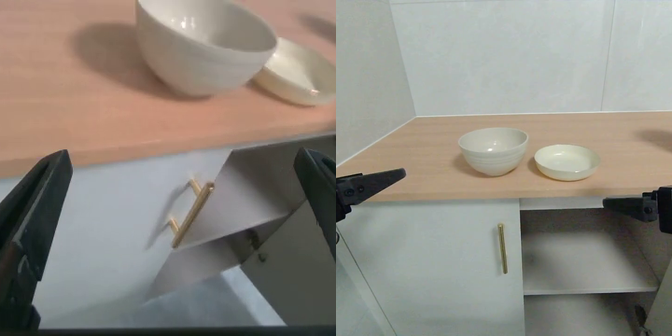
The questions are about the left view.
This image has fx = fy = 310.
How far would I have to move to get from the dish located at x=302, y=72 to the spot at pixel x=171, y=322 in a straight line?
Answer:
Approx. 31.0 inches
Tell me how far it is between the spot at pixel x=288, y=289 and the spot at pixel x=237, y=318.
Answer:
Approx. 9.0 inches
Depth estimate for the dish located at x=302, y=72, please.
Answer:
Approx. 18.1 inches
Could you estimate how far the spot at pixel x=171, y=322 is from the camera?
Answer:
Approx. 35.9 inches
Compare the depth of the spot at pixel x=63, y=286 and the spot at pixel x=65, y=31. Which is farther?
Answer:
The spot at pixel x=63, y=286
quick check: the spot at pixel x=288, y=289 or the spot at pixel x=101, y=41 closer to cam?
Answer:
The spot at pixel x=101, y=41
